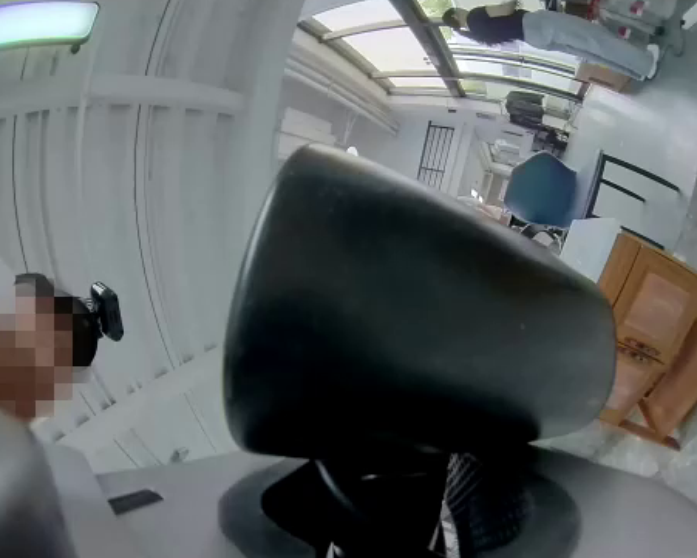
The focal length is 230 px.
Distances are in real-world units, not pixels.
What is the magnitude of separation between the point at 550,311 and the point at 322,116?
21.457 feet

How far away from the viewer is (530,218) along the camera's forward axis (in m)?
1.101

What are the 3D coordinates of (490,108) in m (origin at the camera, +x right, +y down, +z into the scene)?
(2.808, -3.853, 3.971)

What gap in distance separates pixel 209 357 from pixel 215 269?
2.572ft

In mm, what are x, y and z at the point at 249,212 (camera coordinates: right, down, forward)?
(-743, -501, 1749)

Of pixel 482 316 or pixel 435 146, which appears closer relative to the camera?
pixel 482 316

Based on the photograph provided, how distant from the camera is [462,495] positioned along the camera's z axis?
0.186ft

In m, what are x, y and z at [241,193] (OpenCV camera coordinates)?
(-0.785, -0.623, 1.684)

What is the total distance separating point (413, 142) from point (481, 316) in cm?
761.1

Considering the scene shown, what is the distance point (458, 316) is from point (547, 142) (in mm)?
6265

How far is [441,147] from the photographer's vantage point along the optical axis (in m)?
5.820

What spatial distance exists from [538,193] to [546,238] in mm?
349

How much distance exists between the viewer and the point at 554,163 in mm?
973

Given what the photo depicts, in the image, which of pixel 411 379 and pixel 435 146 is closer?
pixel 411 379

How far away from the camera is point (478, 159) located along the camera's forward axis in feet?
18.881

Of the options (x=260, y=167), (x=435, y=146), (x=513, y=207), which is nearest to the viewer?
(x=513, y=207)

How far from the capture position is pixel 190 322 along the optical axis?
1.773 metres

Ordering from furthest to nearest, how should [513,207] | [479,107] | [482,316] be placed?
1. [479,107]
2. [513,207]
3. [482,316]

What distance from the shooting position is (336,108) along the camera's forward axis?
5.456 m

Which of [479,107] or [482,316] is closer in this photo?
[482,316]

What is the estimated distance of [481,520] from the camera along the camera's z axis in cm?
4.4

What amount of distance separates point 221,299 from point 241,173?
3.255 feet

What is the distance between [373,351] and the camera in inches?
2.20
